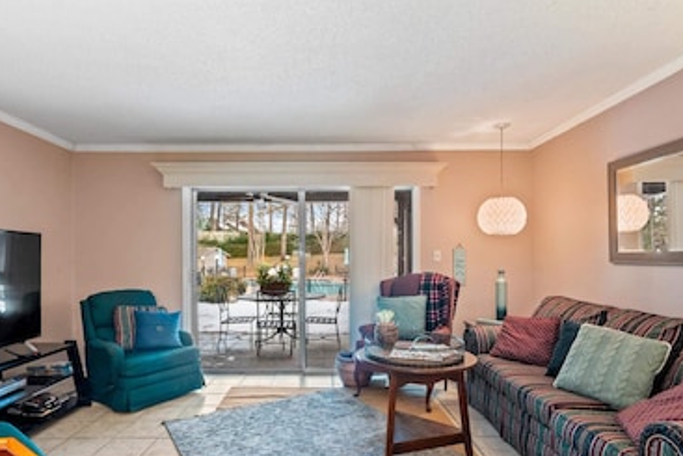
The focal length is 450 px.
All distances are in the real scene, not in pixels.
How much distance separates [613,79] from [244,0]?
2472mm

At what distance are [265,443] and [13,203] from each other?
2904 millimetres

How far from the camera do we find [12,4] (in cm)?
207

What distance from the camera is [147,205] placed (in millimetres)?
4721

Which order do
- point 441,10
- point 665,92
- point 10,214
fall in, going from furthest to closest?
point 10,214, point 665,92, point 441,10

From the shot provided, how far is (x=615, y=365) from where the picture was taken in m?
2.48

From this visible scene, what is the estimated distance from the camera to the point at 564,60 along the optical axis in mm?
2780

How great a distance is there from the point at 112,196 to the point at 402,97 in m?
3.21

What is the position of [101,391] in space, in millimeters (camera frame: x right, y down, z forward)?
(-2028, 1388, 3713)

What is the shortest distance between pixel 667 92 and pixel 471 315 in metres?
2.68

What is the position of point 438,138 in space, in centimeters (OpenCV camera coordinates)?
(97, -89, 459)

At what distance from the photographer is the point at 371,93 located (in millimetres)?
3308

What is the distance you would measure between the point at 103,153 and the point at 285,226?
2.04 meters

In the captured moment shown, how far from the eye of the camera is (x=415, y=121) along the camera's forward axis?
400 cm

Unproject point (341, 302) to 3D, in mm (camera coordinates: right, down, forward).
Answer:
(-6, 863, 5128)

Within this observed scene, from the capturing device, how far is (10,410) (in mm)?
3056

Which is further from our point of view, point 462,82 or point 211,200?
point 211,200

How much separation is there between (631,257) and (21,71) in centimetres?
423

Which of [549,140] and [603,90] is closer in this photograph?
[603,90]

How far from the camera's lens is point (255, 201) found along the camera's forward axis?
16.3 ft

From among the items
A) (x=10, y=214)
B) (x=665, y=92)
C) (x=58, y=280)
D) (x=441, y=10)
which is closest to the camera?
(x=441, y=10)

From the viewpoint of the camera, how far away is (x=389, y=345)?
123 inches
